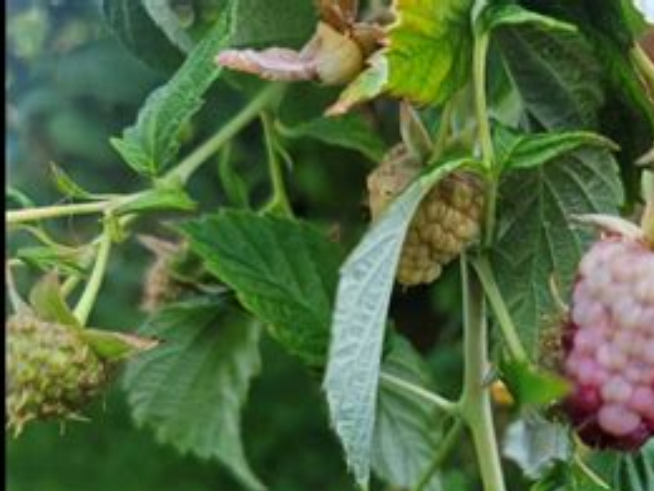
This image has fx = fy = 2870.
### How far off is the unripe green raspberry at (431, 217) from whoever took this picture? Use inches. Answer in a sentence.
The camera is separated from the unripe green raspberry at (431, 217) by 14.1in.

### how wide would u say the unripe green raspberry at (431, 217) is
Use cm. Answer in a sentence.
A gripper closing on the unripe green raspberry at (431, 217) needs an opening of about 1.4cm.

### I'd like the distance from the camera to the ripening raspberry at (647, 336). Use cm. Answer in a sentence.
Looking through the camera, the ripening raspberry at (647, 336) is about 32.7cm away.

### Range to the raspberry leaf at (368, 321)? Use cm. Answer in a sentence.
From where the picture was taken, the raspberry leaf at (368, 321) is about 33.9cm away.

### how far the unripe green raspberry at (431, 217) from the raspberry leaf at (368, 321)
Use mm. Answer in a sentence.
The unripe green raspberry at (431, 217) and the raspberry leaf at (368, 321) are 25mm apart.

